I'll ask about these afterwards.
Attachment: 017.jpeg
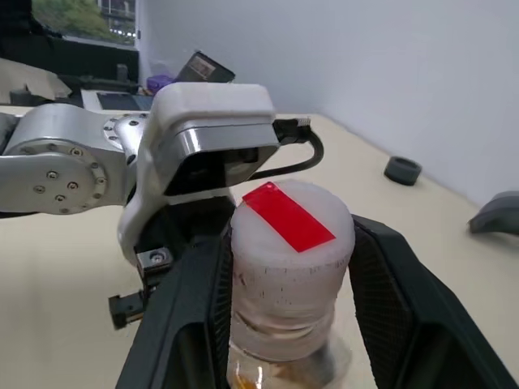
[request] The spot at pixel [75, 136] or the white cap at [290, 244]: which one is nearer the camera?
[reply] the white cap at [290, 244]
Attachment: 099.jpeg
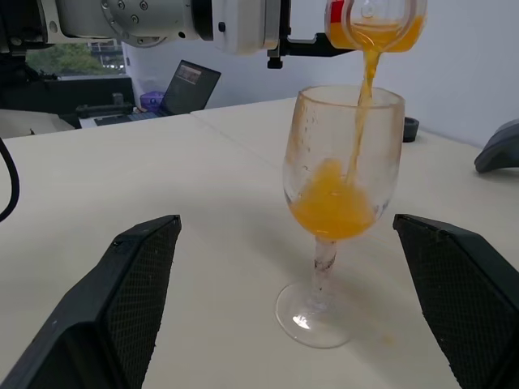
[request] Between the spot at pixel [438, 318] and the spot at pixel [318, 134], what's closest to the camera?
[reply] the spot at pixel [438, 318]
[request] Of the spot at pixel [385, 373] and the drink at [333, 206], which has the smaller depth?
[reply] the drink at [333, 206]
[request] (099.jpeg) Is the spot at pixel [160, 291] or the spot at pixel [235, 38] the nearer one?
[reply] the spot at pixel [160, 291]
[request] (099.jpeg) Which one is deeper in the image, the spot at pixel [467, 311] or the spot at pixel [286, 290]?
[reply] the spot at pixel [286, 290]
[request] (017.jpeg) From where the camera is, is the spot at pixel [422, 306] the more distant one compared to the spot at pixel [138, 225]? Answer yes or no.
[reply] no
